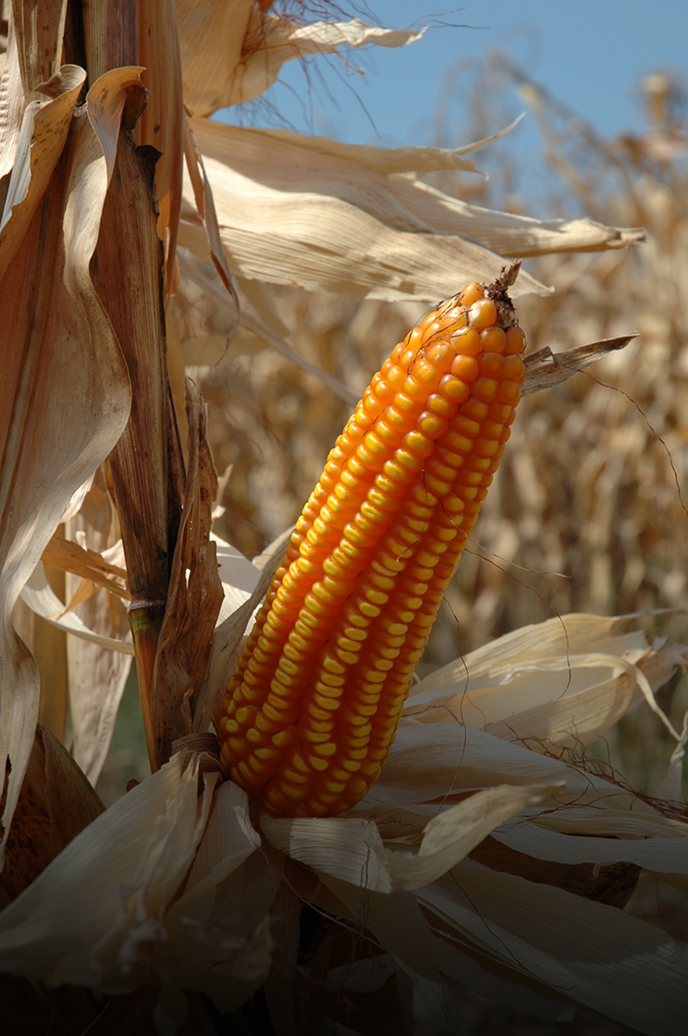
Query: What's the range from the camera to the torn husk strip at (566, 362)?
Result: 0.313 m.
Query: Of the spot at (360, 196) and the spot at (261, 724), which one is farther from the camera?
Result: The spot at (360, 196).
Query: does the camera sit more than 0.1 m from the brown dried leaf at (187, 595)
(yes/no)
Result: Yes.
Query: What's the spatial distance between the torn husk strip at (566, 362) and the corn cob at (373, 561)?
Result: 0.095 m.
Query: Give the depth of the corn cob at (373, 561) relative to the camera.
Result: 0.284 m.
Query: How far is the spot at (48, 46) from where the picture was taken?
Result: 0.306 m.
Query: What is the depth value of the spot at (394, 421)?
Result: 0.270 m.
